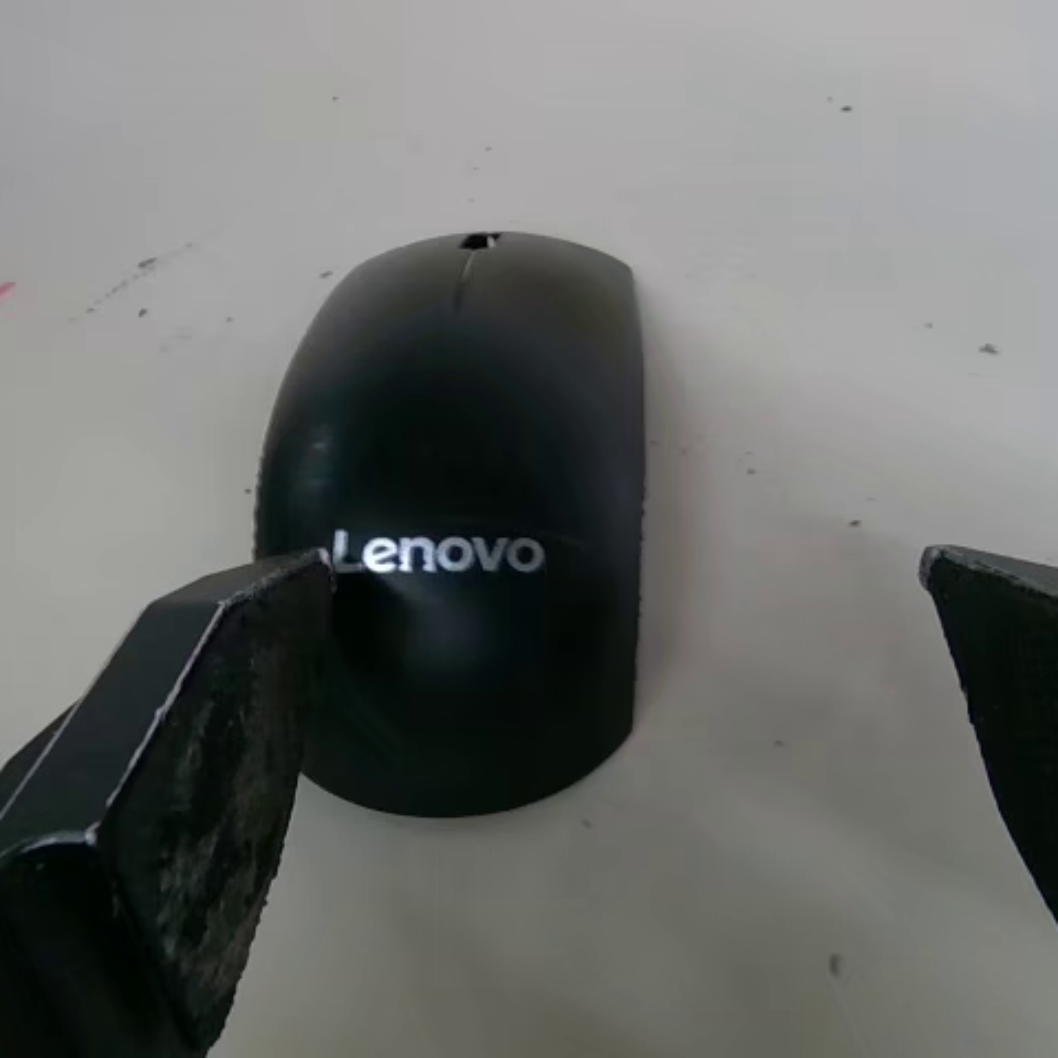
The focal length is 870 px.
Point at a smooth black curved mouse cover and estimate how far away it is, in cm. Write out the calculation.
Position in the image: (452, 441)
Endpoints: (259, 515), (640, 531)
Size in the image = sqrt((640 - 259)^2 + (531 - 515)^2) = 381 px
True size ≈ 5.3 cm
Depth = focal length * true size / size in the image = 870 * 5.3 / 381 = 12.1 cm
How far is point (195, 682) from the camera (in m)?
0.065
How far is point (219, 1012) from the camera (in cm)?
6.7
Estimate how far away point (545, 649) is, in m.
0.111
